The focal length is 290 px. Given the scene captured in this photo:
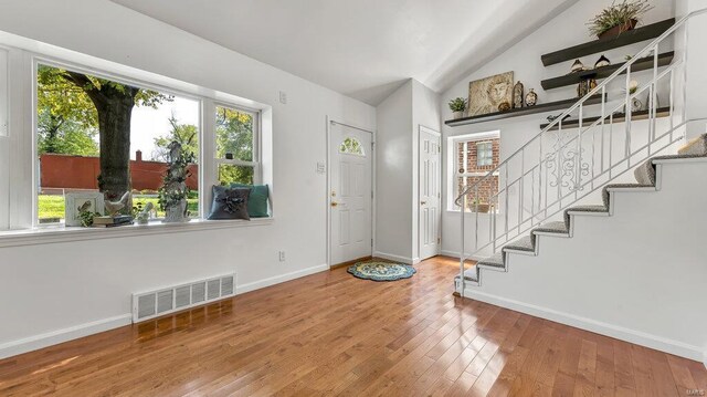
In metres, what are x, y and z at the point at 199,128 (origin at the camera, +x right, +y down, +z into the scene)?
(-1.69, -0.76, 3.13)

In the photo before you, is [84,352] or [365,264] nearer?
[84,352]

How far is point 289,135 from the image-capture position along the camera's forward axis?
366cm

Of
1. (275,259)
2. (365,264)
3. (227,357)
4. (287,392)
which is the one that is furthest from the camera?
(365,264)

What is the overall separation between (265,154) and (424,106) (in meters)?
2.62

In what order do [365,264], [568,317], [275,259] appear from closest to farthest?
[568,317] → [275,259] → [365,264]

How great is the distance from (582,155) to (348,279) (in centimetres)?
339

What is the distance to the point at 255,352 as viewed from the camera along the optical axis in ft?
6.70

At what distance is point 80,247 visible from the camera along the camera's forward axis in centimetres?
223

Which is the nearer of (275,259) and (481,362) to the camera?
(481,362)

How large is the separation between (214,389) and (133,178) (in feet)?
7.11

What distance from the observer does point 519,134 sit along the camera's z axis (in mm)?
4137

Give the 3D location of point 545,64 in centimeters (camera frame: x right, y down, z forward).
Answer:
(264, -184, 393)

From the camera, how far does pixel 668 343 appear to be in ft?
6.66

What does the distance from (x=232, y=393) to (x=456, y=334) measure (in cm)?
165

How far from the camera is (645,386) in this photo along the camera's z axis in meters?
1.67

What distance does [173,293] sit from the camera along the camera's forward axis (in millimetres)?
2676

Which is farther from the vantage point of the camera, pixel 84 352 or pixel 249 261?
pixel 249 261

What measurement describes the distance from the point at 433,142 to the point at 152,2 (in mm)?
3914

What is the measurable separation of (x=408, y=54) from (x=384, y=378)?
377 cm

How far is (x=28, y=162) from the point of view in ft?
7.12

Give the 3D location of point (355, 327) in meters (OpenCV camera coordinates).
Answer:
(0.01, 1.09, 2.40)

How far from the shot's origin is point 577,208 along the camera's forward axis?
7.91 feet
